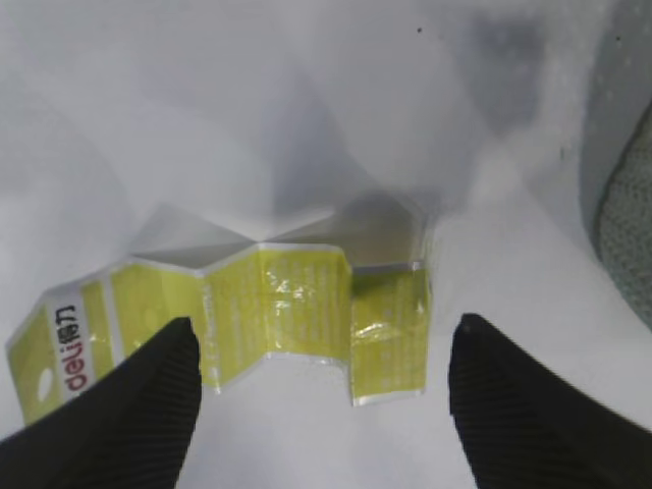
You're trying to reach the waste paper located at <265, 302>. Move left or right? Answer: left
Along the gripper's forward direction, how far do the fingertips have left to the waste paper located at <265, 302>? (Unit: m) Roughly is fine. Answer: 0.03
